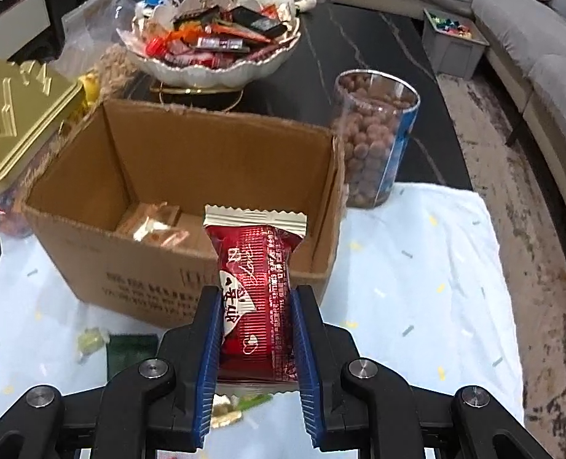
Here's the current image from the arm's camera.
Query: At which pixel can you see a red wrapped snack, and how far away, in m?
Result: [257, 288], 0.111 m
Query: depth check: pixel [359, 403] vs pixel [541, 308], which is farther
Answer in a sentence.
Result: Pixel [541, 308] lies farther out.
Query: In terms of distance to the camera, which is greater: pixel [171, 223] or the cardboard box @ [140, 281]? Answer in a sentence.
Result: Pixel [171, 223] lies farther out.
